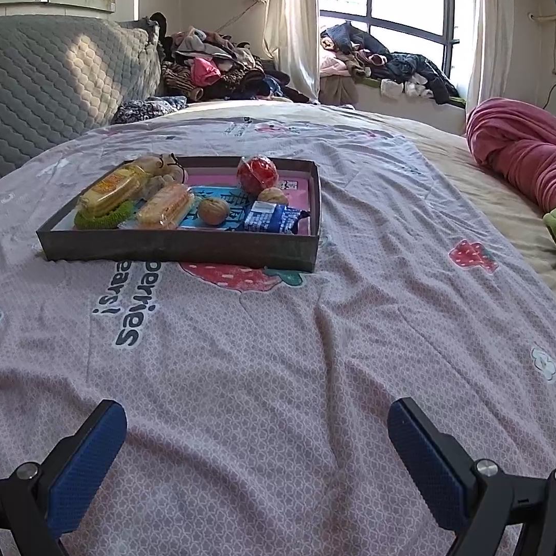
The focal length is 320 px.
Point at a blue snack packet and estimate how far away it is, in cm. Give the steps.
Location: (268, 218)
Endpoints: (246, 214), (297, 223)
Size in the image = √((297 − 246)² + (223 − 214)²) = 52 px
Physical size ≈ 4.9 cm
Depth = focal length × physical size / size in the image = 320 × 4.9 / 52 = 30.2 cm
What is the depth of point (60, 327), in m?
0.209
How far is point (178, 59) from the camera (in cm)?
142.2
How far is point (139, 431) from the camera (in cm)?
14.4
